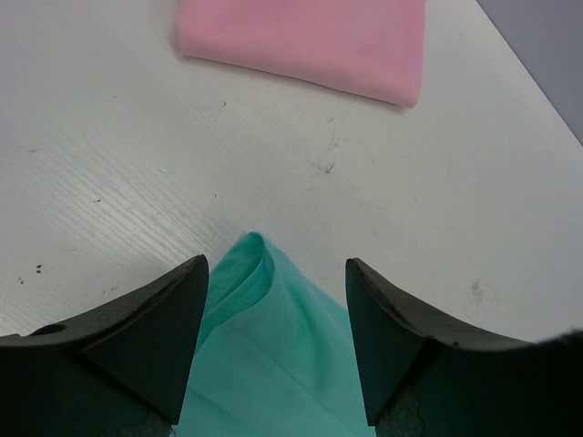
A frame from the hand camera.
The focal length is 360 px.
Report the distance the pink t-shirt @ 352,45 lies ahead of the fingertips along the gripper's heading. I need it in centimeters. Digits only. 20.6
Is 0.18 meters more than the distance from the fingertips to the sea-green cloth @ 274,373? Yes
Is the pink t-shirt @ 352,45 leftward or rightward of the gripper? right
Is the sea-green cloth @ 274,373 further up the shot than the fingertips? No
